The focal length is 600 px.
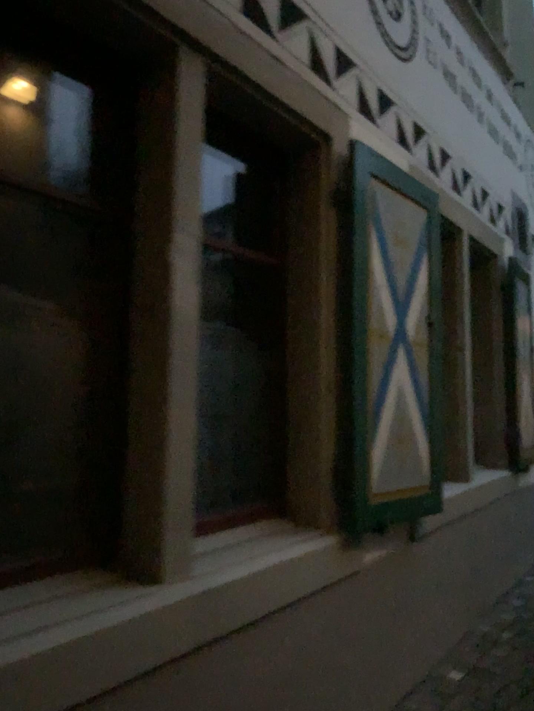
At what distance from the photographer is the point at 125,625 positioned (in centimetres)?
141

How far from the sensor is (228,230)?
2.71 meters

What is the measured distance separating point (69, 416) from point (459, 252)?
2.92 meters

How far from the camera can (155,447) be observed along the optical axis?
5.36 ft

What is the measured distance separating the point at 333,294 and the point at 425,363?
0.80m

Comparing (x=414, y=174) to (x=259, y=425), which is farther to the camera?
(x=414, y=174)

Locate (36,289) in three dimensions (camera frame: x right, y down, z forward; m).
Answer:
(-0.60, -0.15, 1.57)

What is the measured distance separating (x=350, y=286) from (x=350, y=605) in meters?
1.24

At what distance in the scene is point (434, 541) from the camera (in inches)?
120

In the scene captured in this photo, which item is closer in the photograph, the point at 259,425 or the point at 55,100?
the point at 55,100

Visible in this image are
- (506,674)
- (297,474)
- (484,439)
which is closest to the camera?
(297,474)

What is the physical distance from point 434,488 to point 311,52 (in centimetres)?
193

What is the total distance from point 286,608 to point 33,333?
3.89ft

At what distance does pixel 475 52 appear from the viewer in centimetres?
431

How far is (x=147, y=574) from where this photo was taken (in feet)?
5.20

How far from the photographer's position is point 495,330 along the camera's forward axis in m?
4.41

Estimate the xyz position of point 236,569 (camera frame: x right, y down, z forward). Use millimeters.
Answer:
(-86, 652, 1767)

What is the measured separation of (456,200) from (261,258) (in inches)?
70.3

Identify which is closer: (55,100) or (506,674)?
(55,100)

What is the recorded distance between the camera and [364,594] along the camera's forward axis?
2.41 m

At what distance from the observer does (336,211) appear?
7.79 ft

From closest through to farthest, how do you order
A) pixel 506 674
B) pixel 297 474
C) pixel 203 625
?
pixel 203 625
pixel 297 474
pixel 506 674

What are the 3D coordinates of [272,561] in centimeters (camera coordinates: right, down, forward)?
(2, 67, 190)
